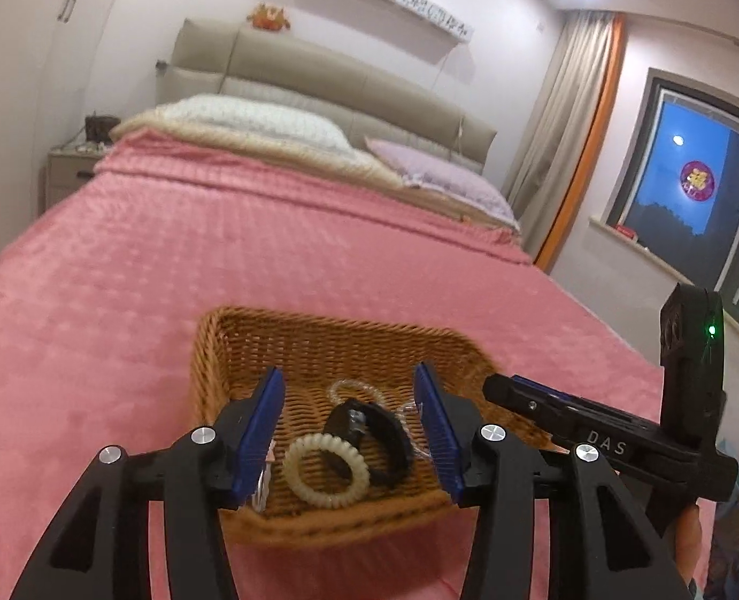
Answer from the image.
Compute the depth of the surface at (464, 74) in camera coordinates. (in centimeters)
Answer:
169.7 cm.
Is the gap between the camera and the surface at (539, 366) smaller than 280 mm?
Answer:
No.
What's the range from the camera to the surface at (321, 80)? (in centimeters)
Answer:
131.5 cm.
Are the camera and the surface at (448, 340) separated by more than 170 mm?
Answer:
Yes.
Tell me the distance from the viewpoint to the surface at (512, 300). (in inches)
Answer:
31.1 in.
